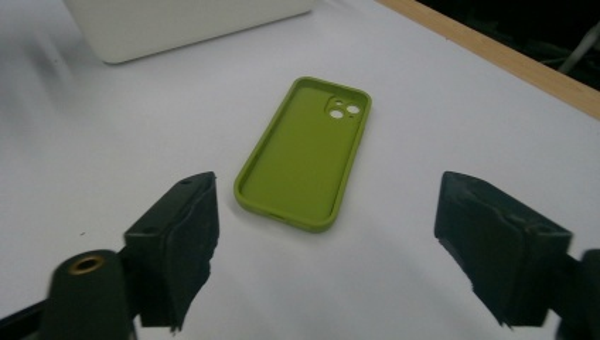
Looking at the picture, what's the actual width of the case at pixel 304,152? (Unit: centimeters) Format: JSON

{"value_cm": 7.7}

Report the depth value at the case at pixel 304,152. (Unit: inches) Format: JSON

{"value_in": 9.9}

